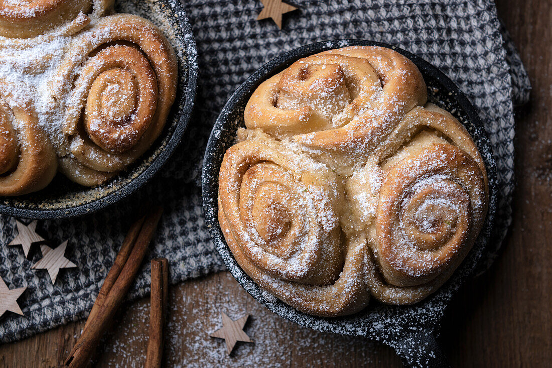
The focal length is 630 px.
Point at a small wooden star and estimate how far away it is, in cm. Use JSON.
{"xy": [53, 260], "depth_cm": 37.8}
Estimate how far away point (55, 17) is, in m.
0.33
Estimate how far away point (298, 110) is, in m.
0.30
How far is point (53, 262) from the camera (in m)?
0.38
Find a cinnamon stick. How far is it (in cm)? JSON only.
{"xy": [114, 291], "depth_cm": 36.9}
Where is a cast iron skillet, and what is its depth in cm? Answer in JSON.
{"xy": [376, 314], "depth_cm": 32.6}
